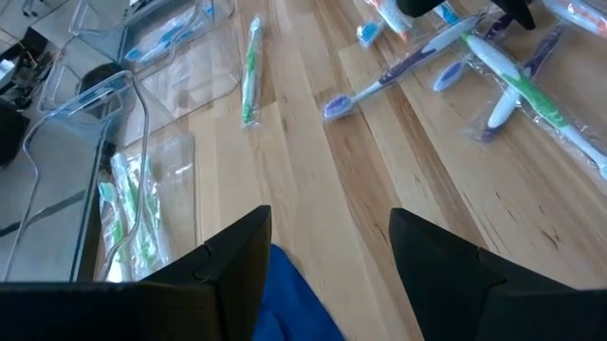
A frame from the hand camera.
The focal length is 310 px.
Q: Should the robot shift its gripper right or left to make more space between the gripper and the blue cloth located at [295, 303]?
A: Right
Q: Measured from the camera's view, what's the offset of the blue cloth located at [295, 303] from the lone green brush located at [250, 70] in left/right, up/down and forward/back?
A: 6.3 centimeters to the right, then 24.1 centimeters down, then 15.1 centimeters back
